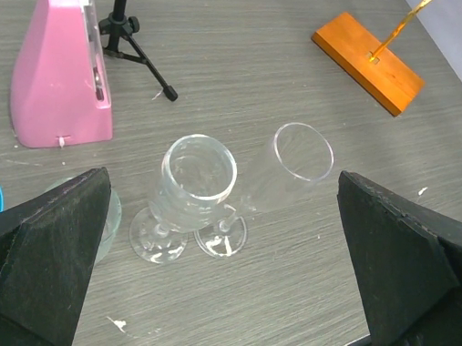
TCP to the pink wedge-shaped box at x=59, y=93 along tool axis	203 millimetres
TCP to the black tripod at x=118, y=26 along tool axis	342 millimetres
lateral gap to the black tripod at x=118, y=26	Left 139 millimetres
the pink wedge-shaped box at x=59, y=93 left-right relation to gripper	Left
